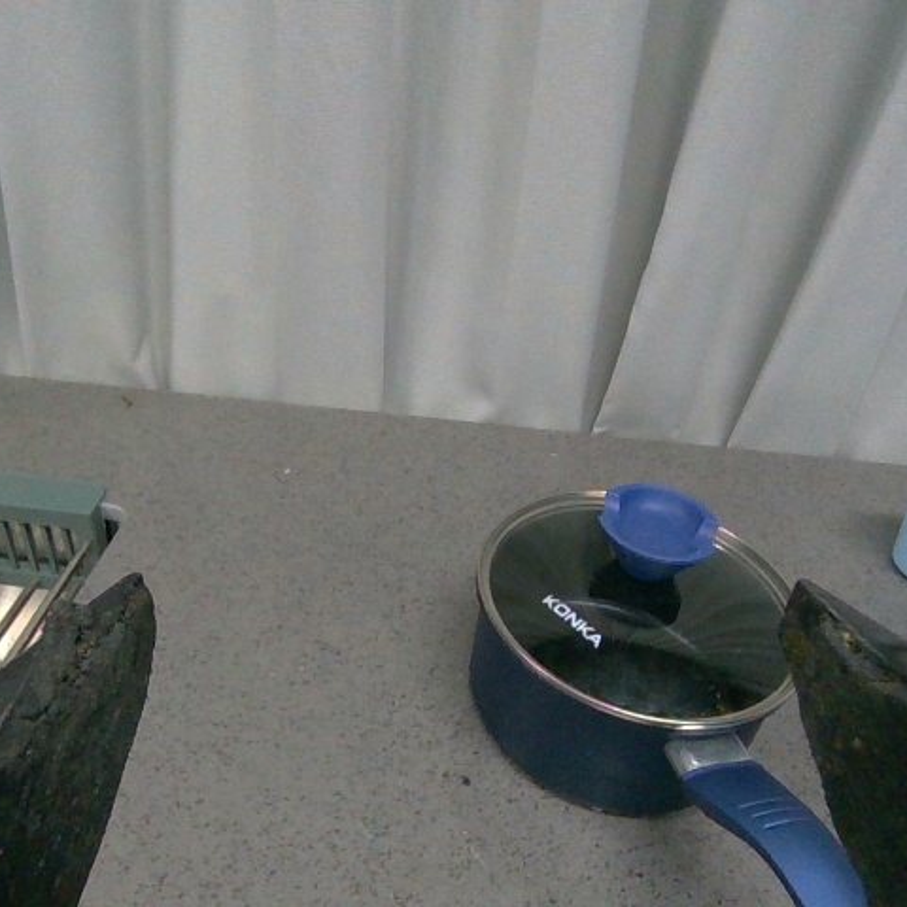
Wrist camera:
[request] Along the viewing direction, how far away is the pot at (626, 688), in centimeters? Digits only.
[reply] 34.4
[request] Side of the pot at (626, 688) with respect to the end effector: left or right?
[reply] right
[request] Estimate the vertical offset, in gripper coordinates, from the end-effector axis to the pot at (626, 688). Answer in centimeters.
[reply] down 19.4
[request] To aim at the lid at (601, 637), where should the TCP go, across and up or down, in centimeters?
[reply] right 9.3, down 19.0
